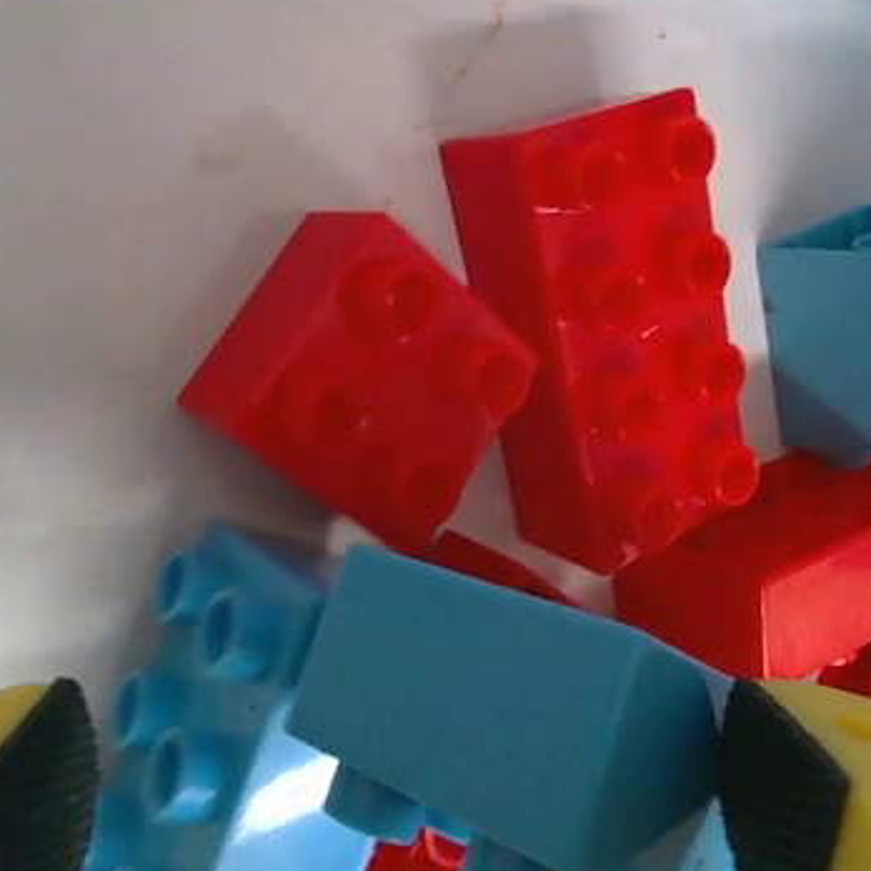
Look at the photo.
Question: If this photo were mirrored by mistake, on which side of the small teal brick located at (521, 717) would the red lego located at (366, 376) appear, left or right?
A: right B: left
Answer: A

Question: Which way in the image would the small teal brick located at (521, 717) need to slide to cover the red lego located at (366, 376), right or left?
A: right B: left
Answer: B

